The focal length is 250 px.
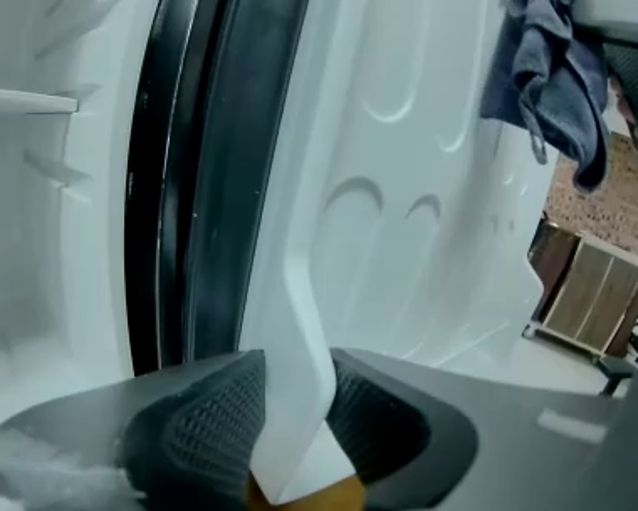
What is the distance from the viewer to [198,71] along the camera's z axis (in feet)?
0.22

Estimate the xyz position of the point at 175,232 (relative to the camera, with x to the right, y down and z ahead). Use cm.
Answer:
(-5.4, -0.8, 8.6)

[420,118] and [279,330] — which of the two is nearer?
[279,330]

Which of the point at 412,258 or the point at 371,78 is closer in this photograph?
the point at 371,78

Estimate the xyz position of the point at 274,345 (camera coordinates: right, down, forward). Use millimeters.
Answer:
(-19, 40, 110)

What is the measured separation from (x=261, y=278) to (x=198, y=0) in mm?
109

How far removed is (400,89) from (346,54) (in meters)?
0.05

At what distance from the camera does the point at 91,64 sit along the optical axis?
0.220 feet

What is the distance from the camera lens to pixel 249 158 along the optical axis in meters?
0.08

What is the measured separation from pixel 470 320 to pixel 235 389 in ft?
0.86

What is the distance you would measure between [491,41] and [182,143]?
207mm

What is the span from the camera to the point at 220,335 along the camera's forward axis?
0.337 ft

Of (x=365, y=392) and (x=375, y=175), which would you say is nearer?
(x=365, y=392)

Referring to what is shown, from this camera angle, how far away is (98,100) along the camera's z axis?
71mm

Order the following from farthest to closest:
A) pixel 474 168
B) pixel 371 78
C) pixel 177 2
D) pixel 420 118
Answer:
pixel 474 168 → pixel 420 118 → pixel 371 78 → pixel 177 2

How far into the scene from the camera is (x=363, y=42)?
0.09 metres

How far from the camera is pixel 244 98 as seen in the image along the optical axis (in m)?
0.07

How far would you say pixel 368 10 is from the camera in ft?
0.26

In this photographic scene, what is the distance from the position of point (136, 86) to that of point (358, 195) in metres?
0.11

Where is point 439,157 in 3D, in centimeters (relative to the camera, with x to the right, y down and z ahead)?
(7.2, -5.6, 13.7)

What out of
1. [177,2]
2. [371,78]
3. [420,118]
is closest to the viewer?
[177,2]

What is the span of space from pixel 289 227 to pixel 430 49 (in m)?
0.12

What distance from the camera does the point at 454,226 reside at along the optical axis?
17.3 cm
